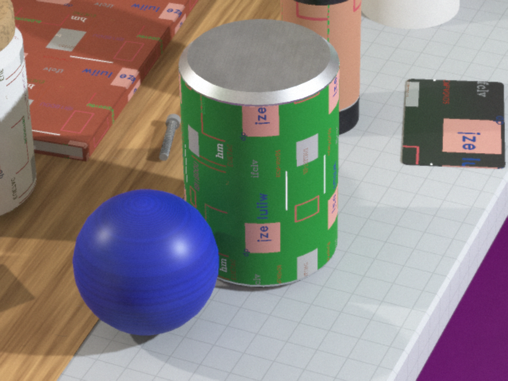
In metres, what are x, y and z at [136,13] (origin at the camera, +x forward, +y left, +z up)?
(1.080, 0.069, 0.104)

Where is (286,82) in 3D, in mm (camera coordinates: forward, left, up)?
(823, -15, 49)

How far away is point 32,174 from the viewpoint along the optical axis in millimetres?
934

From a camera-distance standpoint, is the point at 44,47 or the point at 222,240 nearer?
the point at 222,240

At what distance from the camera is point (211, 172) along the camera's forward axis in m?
0.84

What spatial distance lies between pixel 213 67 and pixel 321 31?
129 millimetres

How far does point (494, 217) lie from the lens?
3.099 feet

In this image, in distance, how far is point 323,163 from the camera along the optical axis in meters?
0.85

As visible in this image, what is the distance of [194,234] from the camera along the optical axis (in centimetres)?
82.1

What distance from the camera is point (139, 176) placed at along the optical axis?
3.141 ft

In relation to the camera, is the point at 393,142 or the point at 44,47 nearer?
the point at 393,142

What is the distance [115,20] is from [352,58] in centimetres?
17.4

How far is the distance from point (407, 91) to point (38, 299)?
0.26 m

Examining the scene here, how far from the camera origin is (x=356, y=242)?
90.8 cm

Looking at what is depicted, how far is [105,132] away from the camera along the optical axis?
99.0 centimetres

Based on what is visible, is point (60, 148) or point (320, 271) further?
point (60, 148)

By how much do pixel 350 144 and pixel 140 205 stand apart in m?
0.19
